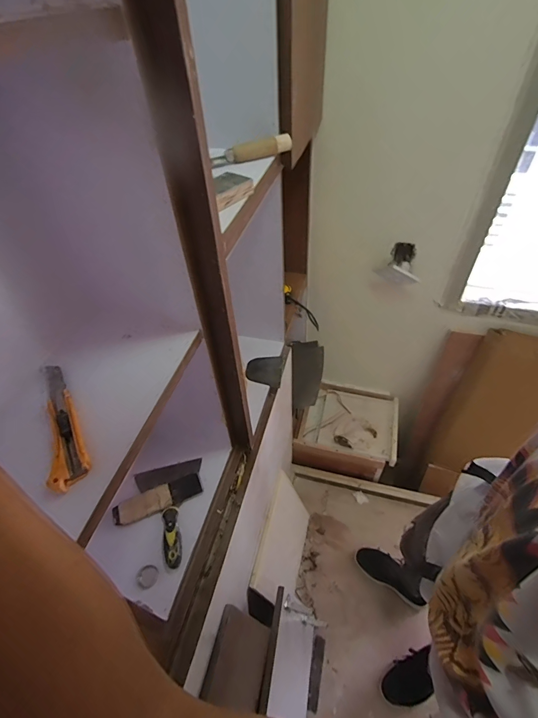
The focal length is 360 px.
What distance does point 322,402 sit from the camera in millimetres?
1582

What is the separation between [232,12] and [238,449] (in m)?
0.774

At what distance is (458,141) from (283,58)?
0.552 metres

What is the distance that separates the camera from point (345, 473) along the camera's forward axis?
1.505m

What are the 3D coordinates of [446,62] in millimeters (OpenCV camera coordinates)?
(387, -645, 782)

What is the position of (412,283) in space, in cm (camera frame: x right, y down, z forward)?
(47.6, -25.1, 118.8)

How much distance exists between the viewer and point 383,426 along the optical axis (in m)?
1.545

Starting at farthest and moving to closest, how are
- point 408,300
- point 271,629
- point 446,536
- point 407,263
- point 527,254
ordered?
point 527,254
point 408,300
point 407,263
point 271,629
point 446,536

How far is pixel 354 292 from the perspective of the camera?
127.3cm

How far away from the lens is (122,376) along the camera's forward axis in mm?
526

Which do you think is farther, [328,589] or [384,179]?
[328,589]

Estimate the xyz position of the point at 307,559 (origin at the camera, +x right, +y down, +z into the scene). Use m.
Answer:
(0.142, 0.750, 1.339)

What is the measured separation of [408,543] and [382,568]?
19.83 inches

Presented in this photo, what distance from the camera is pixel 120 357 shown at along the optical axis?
0.528m

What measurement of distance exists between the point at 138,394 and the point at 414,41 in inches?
36.47

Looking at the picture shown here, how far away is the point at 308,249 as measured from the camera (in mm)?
1192

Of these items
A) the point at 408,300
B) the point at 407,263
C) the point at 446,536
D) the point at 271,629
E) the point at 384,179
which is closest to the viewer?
the point at 446,536

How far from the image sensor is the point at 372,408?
157.9 cm

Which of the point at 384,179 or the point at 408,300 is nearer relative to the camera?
the point at 384,179

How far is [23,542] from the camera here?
0.153 m

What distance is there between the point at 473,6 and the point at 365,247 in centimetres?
56.9

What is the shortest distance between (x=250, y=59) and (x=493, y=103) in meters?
0.595
